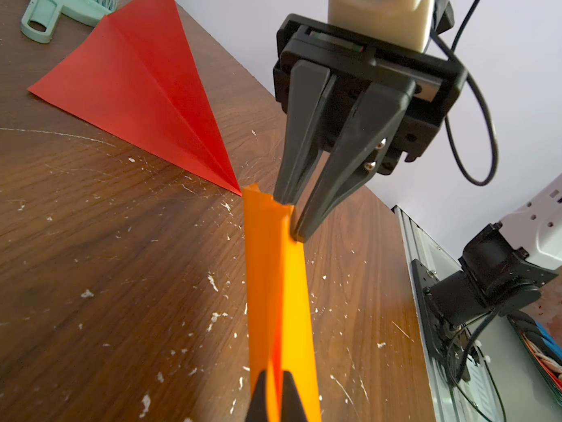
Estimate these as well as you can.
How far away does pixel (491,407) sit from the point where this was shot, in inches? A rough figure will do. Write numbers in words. fourteen inches
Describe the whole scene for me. A robot gripper with dark fingers is at the top of a folded orange piece that looks like paper, over a scratched brown wooden table. A creased red sheet and part of a pale green brush lie on the table, with small pale scraps scattered around. Another part of a robot with black cables is on the right, in front of a pale wall.
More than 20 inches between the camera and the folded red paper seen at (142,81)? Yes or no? no
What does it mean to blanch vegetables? Boil them briefly, then cool them in ice water.
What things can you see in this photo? A folded red sheet, a folded orange strip, a pale green plastic brush, robot grippers, cables and a brown wooden table.
